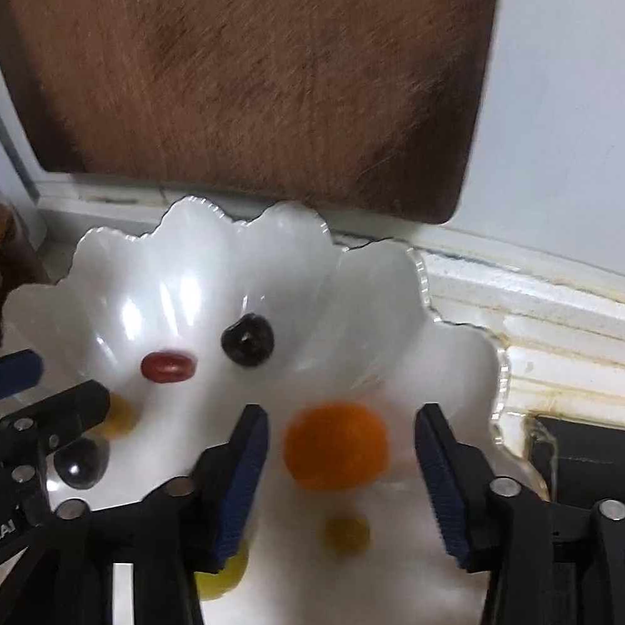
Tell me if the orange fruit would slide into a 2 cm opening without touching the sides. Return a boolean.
False
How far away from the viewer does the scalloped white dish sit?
21 cm
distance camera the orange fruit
15 cm
